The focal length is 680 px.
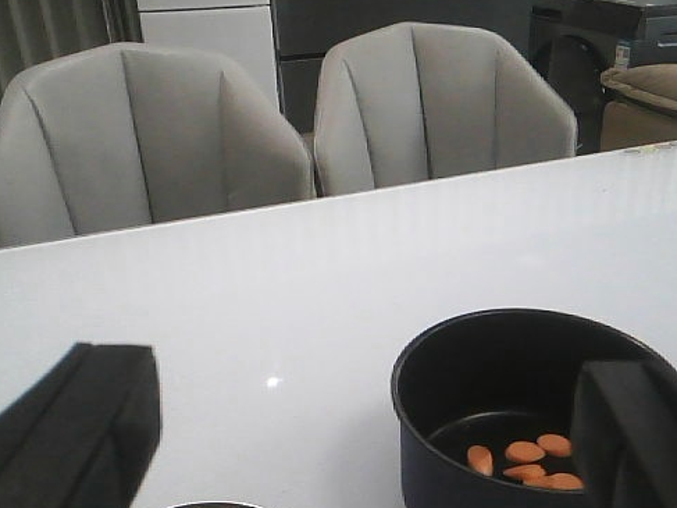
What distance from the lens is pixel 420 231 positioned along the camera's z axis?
0.80m

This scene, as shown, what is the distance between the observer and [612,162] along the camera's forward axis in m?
0.96

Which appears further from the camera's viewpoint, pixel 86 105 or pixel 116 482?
pixel 86 105

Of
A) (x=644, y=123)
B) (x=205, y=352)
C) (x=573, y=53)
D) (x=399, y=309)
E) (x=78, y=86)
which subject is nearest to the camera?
(x=205, y=352)

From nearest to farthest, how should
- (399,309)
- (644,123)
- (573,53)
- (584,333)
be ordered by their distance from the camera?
(584,333), (399,309), (644,123), (573,53)

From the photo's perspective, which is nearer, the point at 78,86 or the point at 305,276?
the point at 305,276

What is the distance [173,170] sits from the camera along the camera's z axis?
1.08 meters

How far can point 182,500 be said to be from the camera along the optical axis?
1.490 ft

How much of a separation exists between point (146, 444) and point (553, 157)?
1.12 metres

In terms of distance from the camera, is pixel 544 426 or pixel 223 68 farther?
pixel 223 68

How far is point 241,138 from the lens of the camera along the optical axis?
1.05 metres

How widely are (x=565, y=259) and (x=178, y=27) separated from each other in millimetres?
2206

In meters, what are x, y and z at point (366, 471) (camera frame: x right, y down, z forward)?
(0.019, 0.145, 0.463)

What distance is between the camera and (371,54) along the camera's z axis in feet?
3.76

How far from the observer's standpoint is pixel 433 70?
117.4 cm

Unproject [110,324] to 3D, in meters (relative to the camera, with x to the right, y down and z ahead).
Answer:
(-0.211, 0.066, 0.652)

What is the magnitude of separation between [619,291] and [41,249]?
625 millimetres

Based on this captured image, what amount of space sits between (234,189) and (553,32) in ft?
4.34

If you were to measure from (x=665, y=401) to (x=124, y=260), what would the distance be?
2.379 feet

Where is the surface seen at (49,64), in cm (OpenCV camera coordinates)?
(-41.7, -27.4, 101.8)

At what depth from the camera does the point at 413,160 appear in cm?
118.9

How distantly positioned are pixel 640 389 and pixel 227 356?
51.7cm

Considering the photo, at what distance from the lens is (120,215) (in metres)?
1.06
